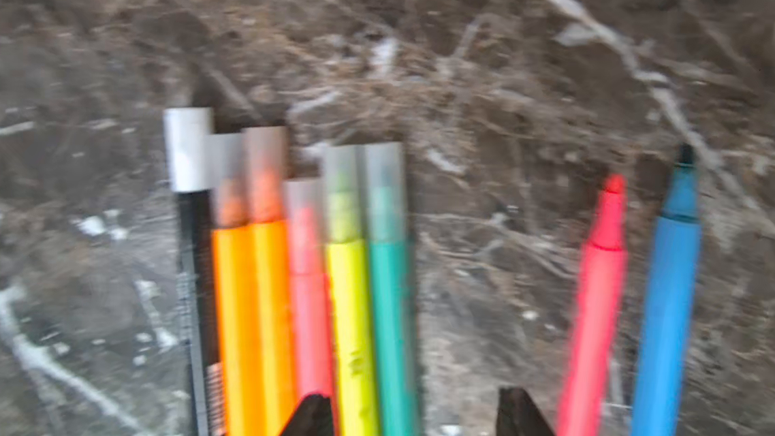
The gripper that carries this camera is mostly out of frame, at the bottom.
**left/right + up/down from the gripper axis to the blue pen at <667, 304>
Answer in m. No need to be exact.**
In the tool frame, pointing the fingers straight at the blue pen at <667, 304> calls for a shift of 0.09m to the right and 0.03m down.

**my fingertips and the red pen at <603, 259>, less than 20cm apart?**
yep

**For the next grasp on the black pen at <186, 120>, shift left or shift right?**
With the gripper as reference, the black pen at <186, 120> sits to the left.

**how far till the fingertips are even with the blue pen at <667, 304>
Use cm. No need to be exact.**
To be level with the blue pen at <667, 304>, the gripper must still advance 7cm.

